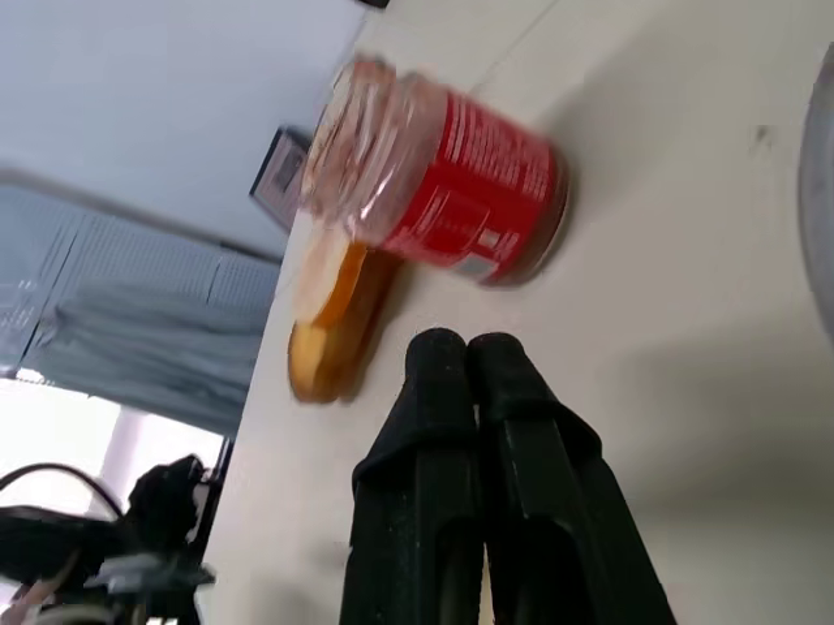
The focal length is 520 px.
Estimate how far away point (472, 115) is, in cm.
16.7
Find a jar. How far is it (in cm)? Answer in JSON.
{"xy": [426, 176], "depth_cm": 15.7}
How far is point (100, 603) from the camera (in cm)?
26.0
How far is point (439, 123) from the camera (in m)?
0.16
